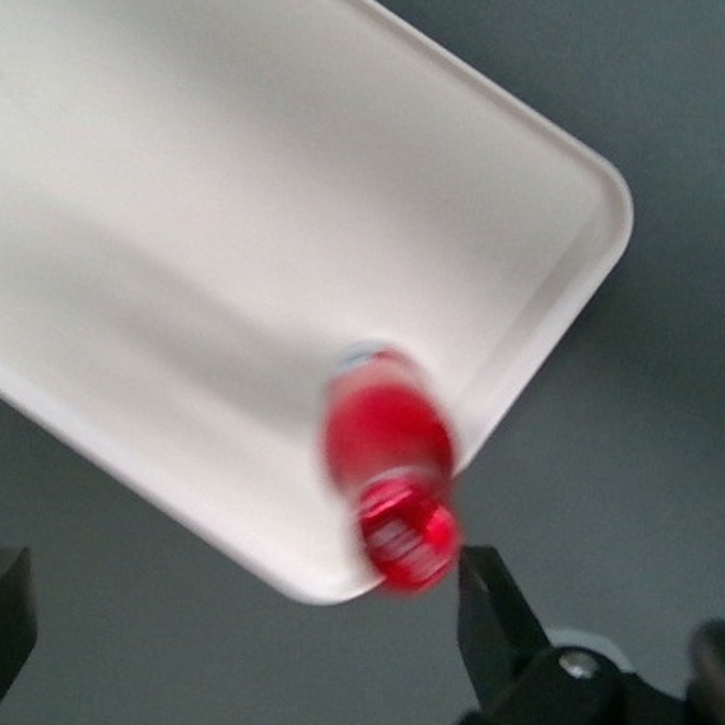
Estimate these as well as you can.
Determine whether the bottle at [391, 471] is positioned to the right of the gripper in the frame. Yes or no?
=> Yes.
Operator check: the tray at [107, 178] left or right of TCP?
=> Left.
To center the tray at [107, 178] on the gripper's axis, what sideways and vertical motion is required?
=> Left by 8.3 centimetres and up by 9.3 centimetres.
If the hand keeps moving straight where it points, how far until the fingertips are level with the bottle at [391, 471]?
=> 7.8 centimetres.
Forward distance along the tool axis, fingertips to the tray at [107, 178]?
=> 23.2 centimetres.
